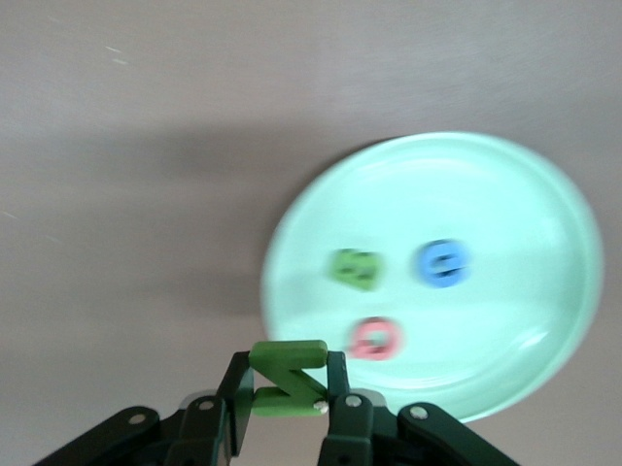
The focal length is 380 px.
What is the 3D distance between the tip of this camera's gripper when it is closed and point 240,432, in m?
0.04

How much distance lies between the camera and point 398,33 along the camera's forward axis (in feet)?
0.69

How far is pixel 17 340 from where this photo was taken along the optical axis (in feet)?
0.91

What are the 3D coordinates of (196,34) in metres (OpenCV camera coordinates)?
(-0.066, -0.114, 0.213)

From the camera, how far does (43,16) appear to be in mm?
213

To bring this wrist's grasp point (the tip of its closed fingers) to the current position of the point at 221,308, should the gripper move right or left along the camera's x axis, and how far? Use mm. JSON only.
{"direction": "left", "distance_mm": 54}

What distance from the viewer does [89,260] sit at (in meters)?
0.26

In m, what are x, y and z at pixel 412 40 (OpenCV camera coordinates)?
(0.056, -0.110, 0.210)

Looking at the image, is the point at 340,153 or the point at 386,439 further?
the point at 340,153

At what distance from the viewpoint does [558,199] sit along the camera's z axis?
213 mm

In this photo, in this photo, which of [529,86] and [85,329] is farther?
[85,329]

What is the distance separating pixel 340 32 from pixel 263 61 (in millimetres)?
46

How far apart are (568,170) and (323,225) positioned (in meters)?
0.15

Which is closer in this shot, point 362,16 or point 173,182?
point 362,16

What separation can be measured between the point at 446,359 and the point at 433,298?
4.8 cm

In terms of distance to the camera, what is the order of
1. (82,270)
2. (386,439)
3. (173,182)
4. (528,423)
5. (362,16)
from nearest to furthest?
(386,439)
(362,16)
(173,182)
(82,270)
(528,423)

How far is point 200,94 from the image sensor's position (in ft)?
0.73

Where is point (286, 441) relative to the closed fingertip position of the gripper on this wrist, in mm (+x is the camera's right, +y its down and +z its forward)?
(-10, 104, 132)

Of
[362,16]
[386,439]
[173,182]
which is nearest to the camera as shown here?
[386,439]

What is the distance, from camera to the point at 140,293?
0.859ft

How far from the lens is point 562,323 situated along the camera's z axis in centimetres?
23.7

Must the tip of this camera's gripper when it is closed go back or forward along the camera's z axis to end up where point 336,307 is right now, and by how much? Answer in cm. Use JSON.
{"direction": "forward", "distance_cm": 9.2}

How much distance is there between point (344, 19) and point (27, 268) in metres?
0.26

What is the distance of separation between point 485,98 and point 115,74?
21.8 cm

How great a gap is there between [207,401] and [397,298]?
0.16m

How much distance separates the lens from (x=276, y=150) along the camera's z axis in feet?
0.76

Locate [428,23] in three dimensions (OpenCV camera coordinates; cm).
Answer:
(6.4, -11.7, 20.8)
